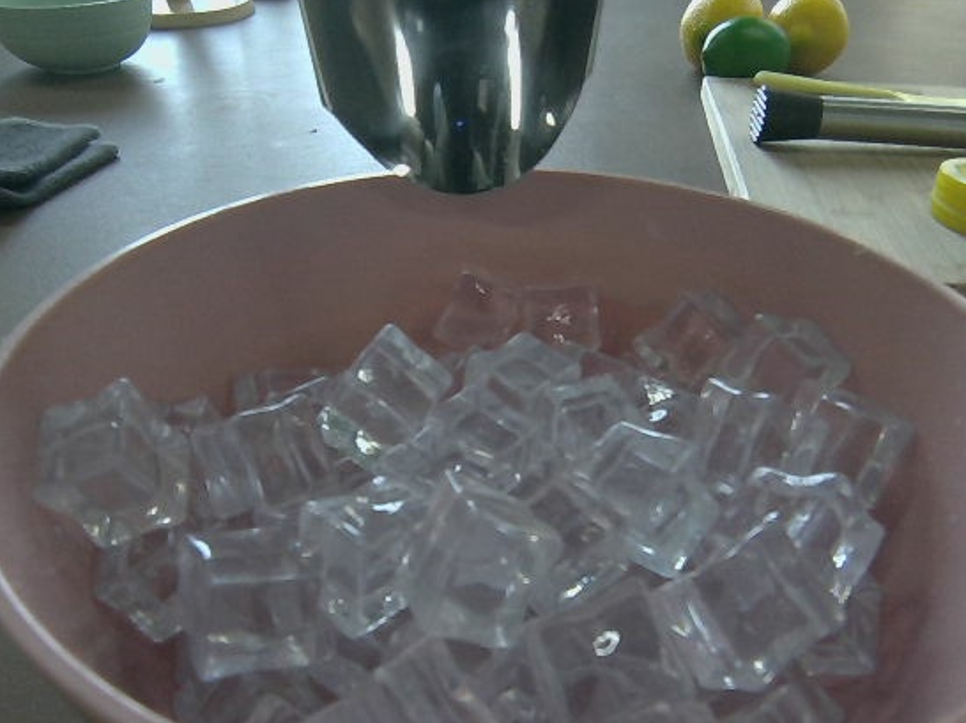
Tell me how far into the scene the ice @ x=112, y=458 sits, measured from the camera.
17.2 cm
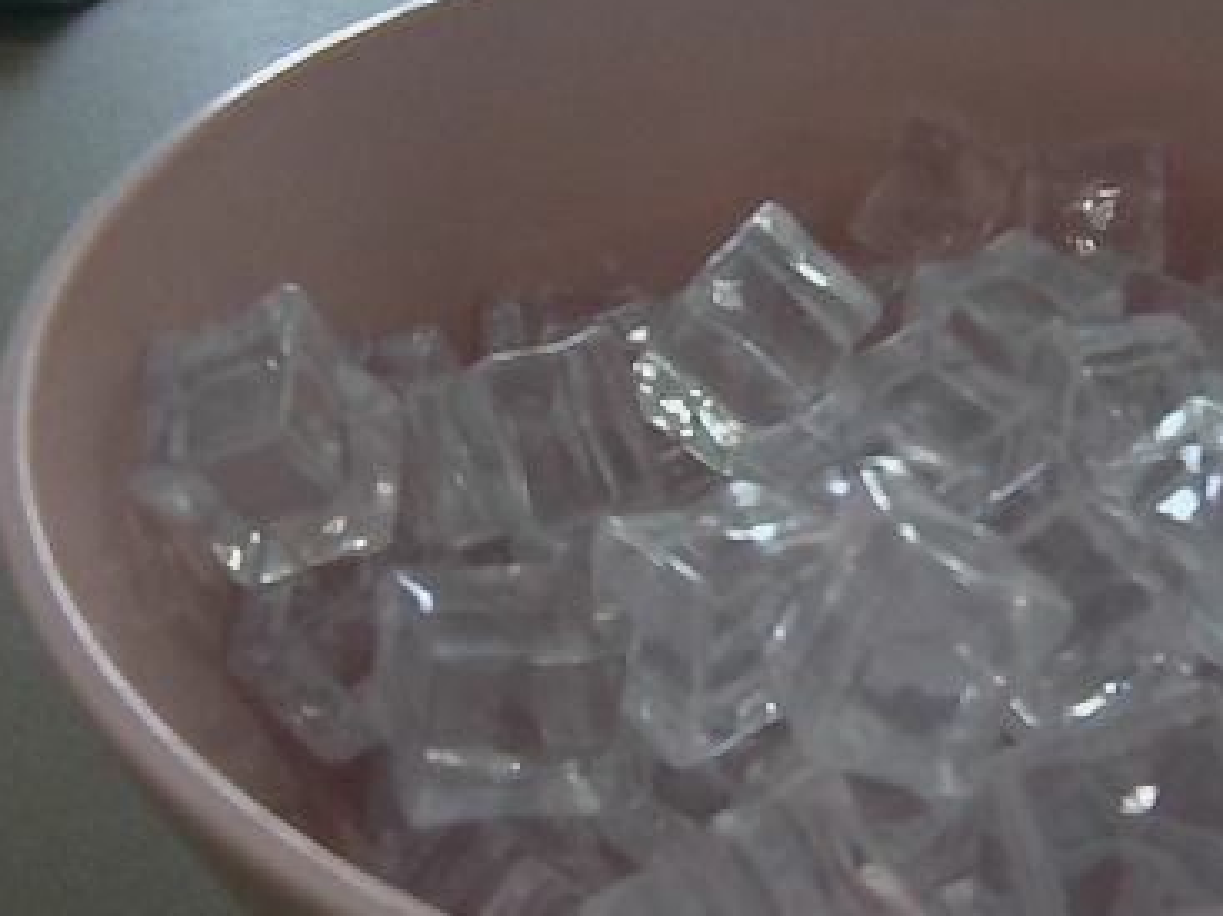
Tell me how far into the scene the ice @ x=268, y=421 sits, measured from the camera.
17.6 cm
